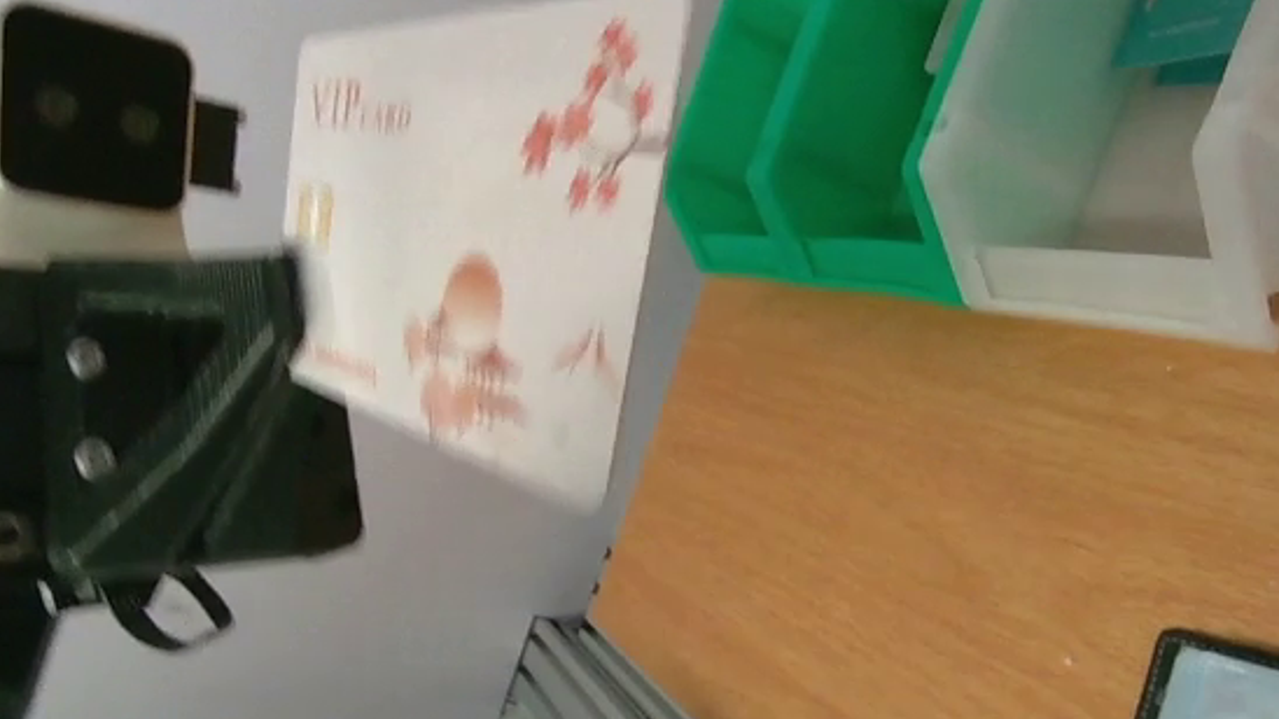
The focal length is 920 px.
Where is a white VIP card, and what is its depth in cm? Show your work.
Pixel: (481, 152)
Endpoints: (436, 442), (498, 9)
Size in pixels = sqrt((498 - 436)^2 + (442 - 9)^2) = 437 px
Actual size: about 5.3 cm
Depth = focal length * actual size / size in pixels = 920 * 5.3 / 437 = 11.2 cm
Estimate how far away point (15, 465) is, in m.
0.195
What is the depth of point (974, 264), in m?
0.357
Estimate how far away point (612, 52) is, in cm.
9.5
